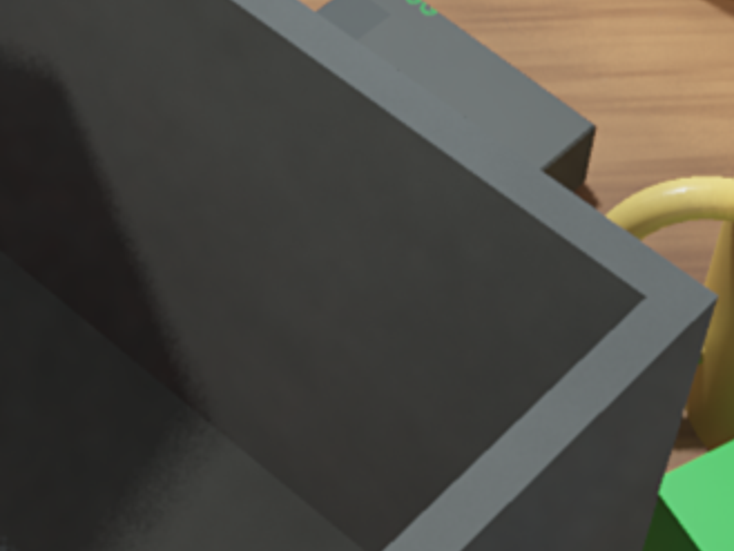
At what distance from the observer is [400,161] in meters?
0.436

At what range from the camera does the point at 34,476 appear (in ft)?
1.867

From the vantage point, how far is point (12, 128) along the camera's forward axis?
55.5cm

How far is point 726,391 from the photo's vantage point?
0.565 metres

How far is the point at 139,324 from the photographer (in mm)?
574
